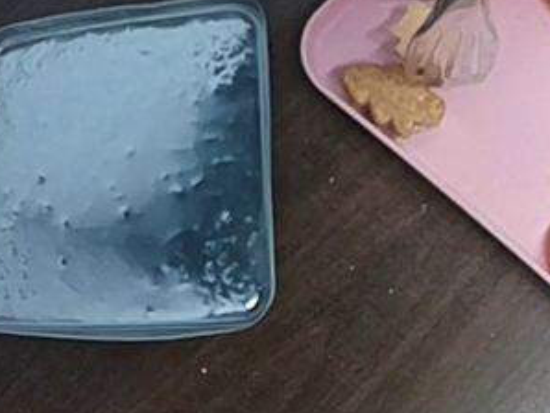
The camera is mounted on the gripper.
what depth is the surface at <504, 251> at
[metres]
0.301 metres
Estimate the camera's range to the surface at <394, 271>. [metres]
0.307 metres
What's the depth to the surface at <11, 159>? [metres]
0.345 metres
How far away does the surface at <493, 106> sit from the point where this was shot? [metres]
0.313 metres
Estimate the distance between the camera and the surface at <65, 354>. [metres]
0.321 metres
